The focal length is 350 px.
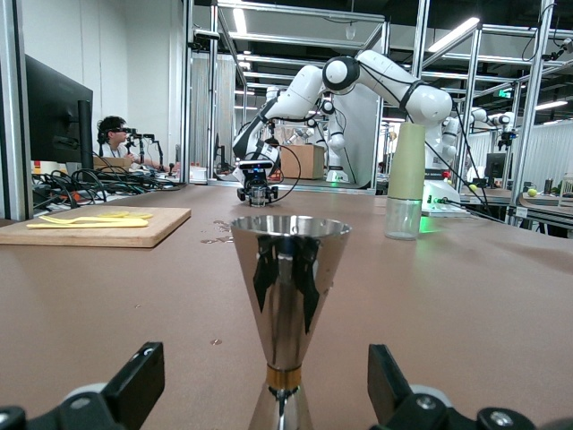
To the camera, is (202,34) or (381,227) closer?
(381,227)

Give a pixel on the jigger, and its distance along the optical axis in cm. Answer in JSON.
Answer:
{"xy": [288, 305], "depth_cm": 12.9}

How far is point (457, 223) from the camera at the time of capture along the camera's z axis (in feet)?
3.236

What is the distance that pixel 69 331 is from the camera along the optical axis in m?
0.268

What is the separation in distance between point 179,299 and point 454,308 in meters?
0.283

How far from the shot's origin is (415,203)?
70.2 cm

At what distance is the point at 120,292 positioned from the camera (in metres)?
0.351

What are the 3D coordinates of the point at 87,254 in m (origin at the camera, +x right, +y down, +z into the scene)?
(-0.280, 0.050, 0.477)

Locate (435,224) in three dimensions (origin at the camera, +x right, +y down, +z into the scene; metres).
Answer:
(0.400, 0.015, 0.946)

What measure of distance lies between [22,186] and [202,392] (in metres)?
0.612

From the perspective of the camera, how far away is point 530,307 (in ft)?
1.226

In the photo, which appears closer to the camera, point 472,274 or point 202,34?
point 472,274

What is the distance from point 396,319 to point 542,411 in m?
0.132

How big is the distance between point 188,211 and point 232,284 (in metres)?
0.454

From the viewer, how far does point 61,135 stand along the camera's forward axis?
1.223 m

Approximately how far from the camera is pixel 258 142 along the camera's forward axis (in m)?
1.164

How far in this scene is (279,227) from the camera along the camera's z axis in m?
0.156

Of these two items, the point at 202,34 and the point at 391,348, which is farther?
the point at 202,34
